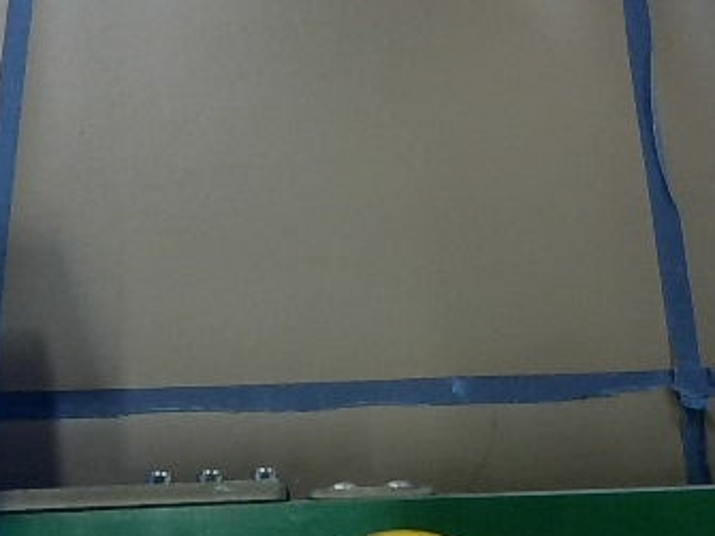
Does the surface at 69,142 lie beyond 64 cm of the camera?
no
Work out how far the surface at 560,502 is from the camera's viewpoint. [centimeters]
roughly 25.8 cm
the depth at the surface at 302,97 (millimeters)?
roughly 385 mm
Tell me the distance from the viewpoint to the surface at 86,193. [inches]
roughly 14.6 in
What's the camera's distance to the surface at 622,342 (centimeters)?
roughly 34.9 cm
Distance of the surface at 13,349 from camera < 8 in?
no
